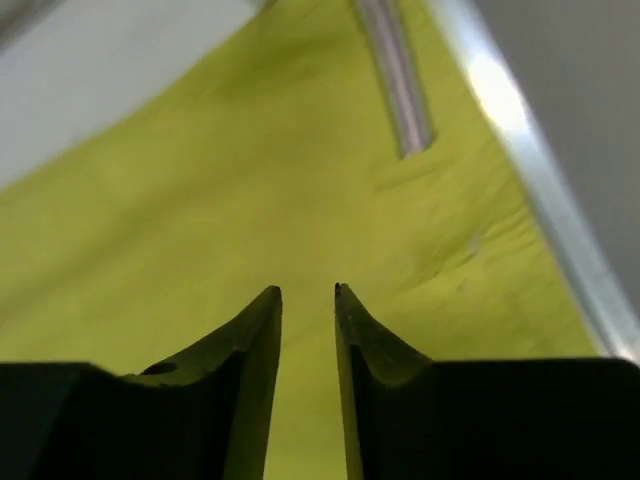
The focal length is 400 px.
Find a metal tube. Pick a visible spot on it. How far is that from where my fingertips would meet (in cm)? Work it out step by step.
Where the fingertips would meet: at (308, 294), depth ≈ 14.9 cm
Metal tube: at (392, 81), depth ≈ 27.7 cm
Ahead = object depth - fingertip depth = 27.7 - 14.9 = 12.8 cm
Right of the fingertips ≈ 5.5 cm
Down from the fingertips ≈ -13.3 cm
Straight-line distance = √(ahead² + right² + down²) = √(12.8² + 5.5² + (-13.3)²) = 19.3 cm
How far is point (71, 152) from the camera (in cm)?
35.5
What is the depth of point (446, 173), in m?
0.271
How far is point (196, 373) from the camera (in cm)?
7.1
